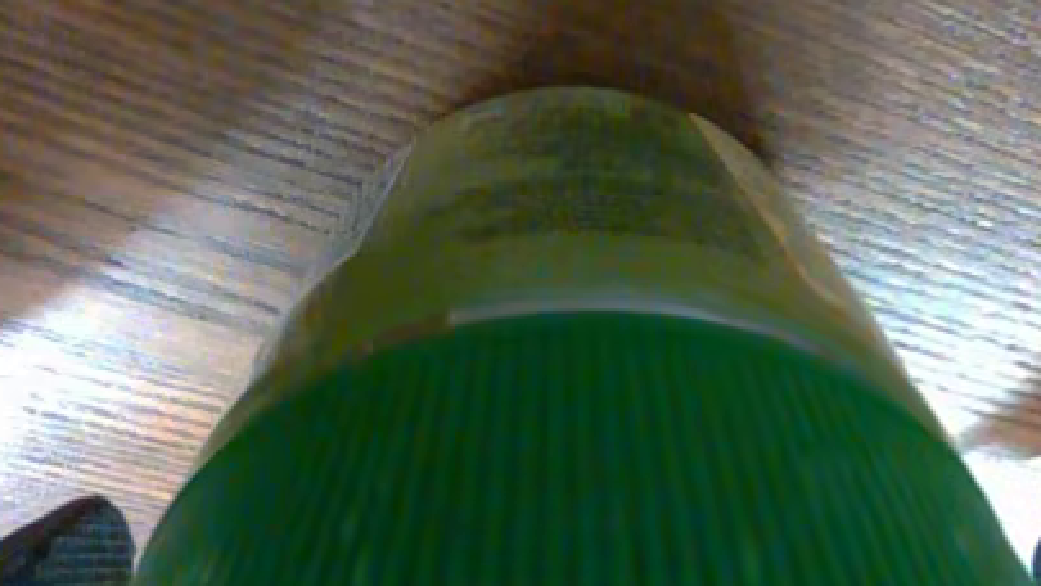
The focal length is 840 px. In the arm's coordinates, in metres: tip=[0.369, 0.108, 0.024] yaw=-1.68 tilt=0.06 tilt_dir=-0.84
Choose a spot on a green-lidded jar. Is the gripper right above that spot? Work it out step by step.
Green-lidded jar: at (582, 481)
Going straight down, the gripper lands at: (606, 379)
Gap right in the image ~ -0.003 m
Gap up in the image ~ 0.038 m, after correcting for the viewing angle (in raw pixels, the point is below the landing spot)
Image right, in the arm's axes = (cos(yaw), sin(yaw)) = (cos(-1.68), sin(-1.68)) = (-0.109, -0.994)
Image up, in the arm's axes = (-sin(yaw), cos(yaw)) = (0.994, -0.109)
Move = gap right * image right + gap up * image up = -0.003 * (-0.109, -0.994) + 0.038 * (0.994, -0.109) = (0.038, -0.001) m
Target = tip + move = (0.369, 0.108) + (0.038, -0.001) = (0.407, 0.107) m
Length of the move = sqrt(0.038**2 + (-0.001)**2) = 0.038 m
Lined up (within 0.02 m)? 0.038 >= 0.02, so no
